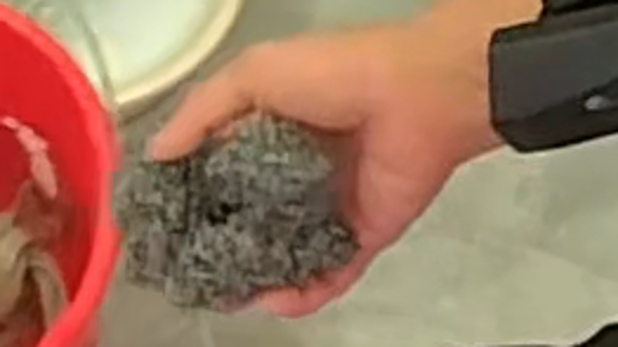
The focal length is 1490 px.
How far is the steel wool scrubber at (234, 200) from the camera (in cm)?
54.7
